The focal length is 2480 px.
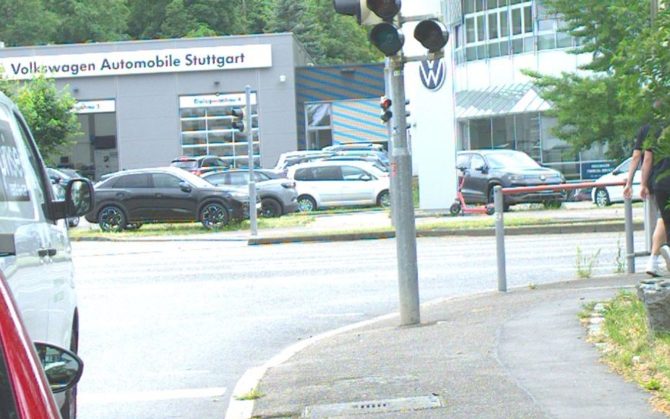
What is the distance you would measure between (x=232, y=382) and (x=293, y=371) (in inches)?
19.2

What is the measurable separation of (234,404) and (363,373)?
881 mm

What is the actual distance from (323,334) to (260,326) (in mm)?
865

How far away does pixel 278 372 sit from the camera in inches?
673

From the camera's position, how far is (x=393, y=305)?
23.5 metres

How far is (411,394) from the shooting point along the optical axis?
14326mm

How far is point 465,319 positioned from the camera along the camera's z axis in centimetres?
2051

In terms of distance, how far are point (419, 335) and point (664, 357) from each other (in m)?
4.28

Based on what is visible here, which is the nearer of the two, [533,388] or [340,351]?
[533,388]

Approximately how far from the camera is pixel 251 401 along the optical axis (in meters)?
14.7

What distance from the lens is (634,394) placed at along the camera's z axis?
44.7ft

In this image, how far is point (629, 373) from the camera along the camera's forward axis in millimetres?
14744

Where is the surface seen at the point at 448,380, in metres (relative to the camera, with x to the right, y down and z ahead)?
(0.68, 1.02, 14.89)

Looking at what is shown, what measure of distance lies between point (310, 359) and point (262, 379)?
0.98 metres

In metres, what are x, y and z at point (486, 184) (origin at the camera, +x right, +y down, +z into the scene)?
(3.80, -0.62, 62.64)

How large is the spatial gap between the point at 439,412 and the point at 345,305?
1020 cm

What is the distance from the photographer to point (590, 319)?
61.4 feet

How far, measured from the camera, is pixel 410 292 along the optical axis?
25221mm

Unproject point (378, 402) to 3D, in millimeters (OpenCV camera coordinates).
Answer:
(247, 1083, 14030)
